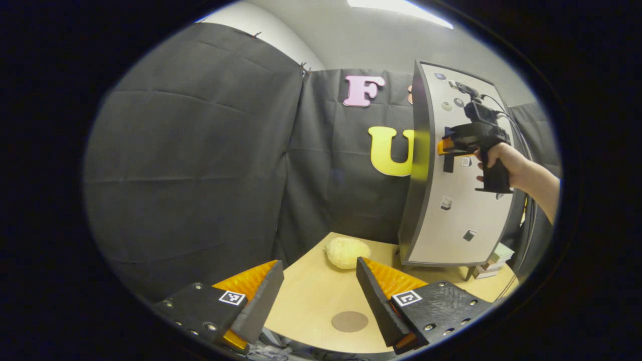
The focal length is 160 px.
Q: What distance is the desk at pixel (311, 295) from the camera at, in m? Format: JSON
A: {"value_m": 0.403}
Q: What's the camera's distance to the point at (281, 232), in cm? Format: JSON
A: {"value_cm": 110.8}
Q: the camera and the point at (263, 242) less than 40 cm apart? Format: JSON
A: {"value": false}
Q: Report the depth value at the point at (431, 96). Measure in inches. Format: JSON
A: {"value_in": 14.0}
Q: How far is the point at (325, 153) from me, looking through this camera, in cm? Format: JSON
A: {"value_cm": 97.7}
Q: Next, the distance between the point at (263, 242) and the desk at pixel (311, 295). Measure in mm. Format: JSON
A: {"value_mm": 607}
